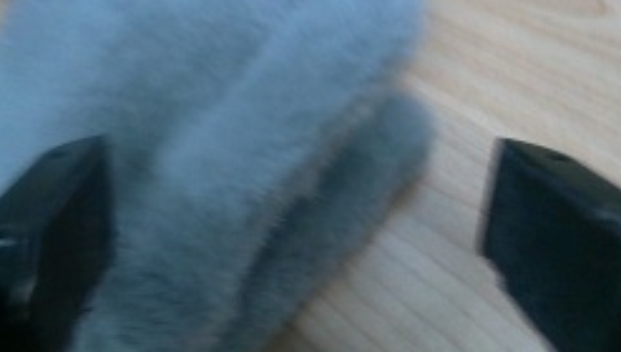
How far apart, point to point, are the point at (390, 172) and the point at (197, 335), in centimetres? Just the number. 7.0
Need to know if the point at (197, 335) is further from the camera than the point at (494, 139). No.
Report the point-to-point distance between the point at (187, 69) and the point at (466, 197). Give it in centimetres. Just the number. 9.1
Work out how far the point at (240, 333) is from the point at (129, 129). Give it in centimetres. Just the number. 6.0
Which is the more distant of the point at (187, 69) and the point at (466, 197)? point at (466, 197)
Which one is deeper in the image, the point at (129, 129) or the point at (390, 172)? point at (390, 172)
